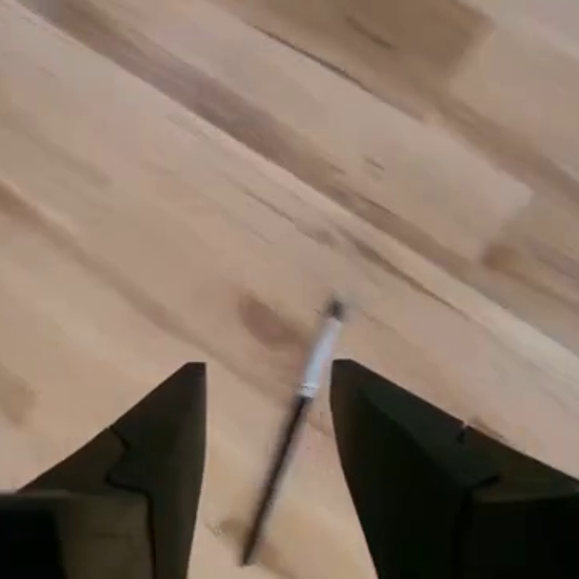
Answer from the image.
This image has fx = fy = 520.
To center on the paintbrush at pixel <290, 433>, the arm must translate right.
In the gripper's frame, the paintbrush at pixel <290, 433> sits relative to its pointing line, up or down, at 0.10 meters down.
